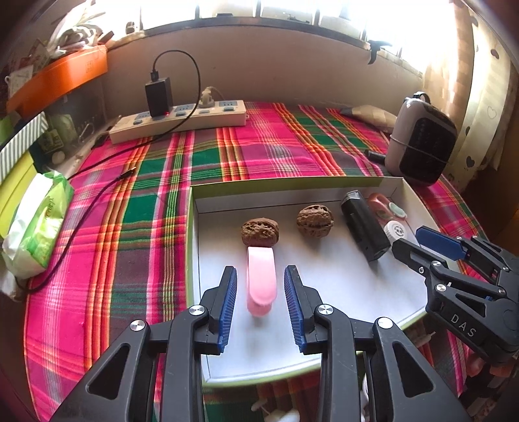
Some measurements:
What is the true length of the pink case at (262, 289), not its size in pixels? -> Approximately 4.8 centimeters.
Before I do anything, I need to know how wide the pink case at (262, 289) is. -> Approximately 1.9 centimeters.
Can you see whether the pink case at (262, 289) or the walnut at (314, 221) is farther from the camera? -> The walnut.
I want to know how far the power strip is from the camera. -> Approximately 29.3 centimeters.
